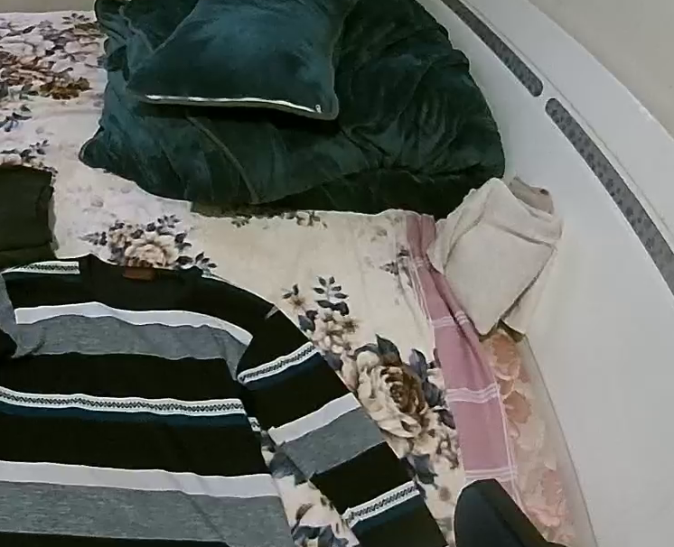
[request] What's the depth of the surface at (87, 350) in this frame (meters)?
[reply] 0.725
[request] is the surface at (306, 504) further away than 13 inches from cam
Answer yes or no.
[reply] yes
